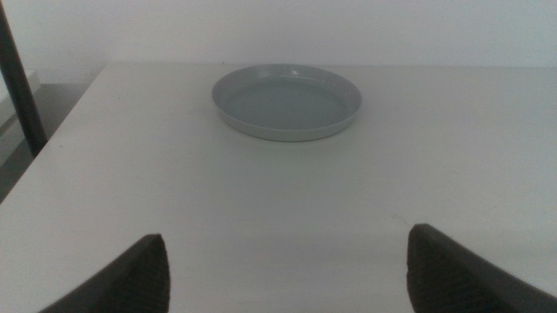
Horizontally, the gripper falls on this side of the dark upright post seen at x=22, y=83 in the photo: right
With the grey-blue bowl seen at x=287, y=101 as the reference, the dark upright post seen at x=22, y=83 lies to the left in the picture.
